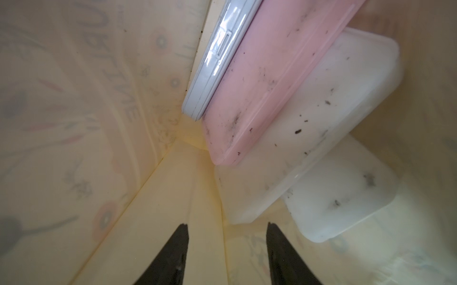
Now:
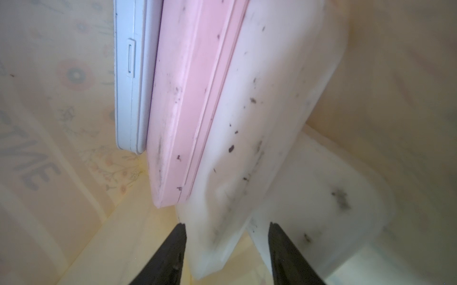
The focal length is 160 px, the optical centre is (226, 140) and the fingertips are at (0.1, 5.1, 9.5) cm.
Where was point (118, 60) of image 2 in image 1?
[213, 43]
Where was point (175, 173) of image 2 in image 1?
[243, 141]
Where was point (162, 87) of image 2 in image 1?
[247, 75]
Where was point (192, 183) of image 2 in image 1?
[247, 152]
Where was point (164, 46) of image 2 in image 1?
[255, 45]
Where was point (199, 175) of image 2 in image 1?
[256, 147]
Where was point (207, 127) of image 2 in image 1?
[277, 113]
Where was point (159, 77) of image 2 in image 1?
[243, 66]
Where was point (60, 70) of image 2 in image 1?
[153, 34]
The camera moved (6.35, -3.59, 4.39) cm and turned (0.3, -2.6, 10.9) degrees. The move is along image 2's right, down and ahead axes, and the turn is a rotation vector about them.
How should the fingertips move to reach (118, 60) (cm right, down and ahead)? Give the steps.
In image 1: (213, 43)
Lens distortion: small
Without the rotation = (213, 43) rotated by (-0.3, 2.6, -10.9) degrees = (202, 48)
Disparity in x = 202 - 118 = 84 px
Pixels from centre = 202 - 226 = -24 px
Depth = (focal length * move right - pixels from centre * move ahead) / disparity = (160 * 6.35 - (-24) * 4.39) / 84 = (1016 - (-105.36)) / 84 = 1121.36 / 84 = 13.3 cm
Right of the camera: about -9.0 cm
Down from the camera: about -6.2 cm
From the fingertips = (right, down, depth) - fingertips = (-9.0, -6.2, 13.3) - (0.1, 5.1, 9.5) = (-9.1, -11.3, 3.8) cm
Between the fingers? no
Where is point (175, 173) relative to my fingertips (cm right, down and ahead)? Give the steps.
In image 1: (243, 141)
Lens distortion: small
Without the rotation = (243, 141) rotated by (-0.3, 2.6, -10.9) degrees = (250, 138)
Disparity in x = 250 - 175 = 75 px
Pixels from centre = 250 - 226 = 24 px
Depth = (focal length * move right - pixels from centre * move ahead) / disparity = (160 * 6.35 - 24 * 4.39) / 75 = (1016 - 105.36) / 75 = 910.64 / 75 = 12.1 cm
Right of the camera: about -3.9 cm
Down from the camera: about 2.3 cm
From the fingertips = (right, down, depth) - fingertips = (-3.9, 2.3, 12.1) - (0.1, 5.1, 9.5) = (-4.0, -2.8, 2.6) cm
Between the fingers? no
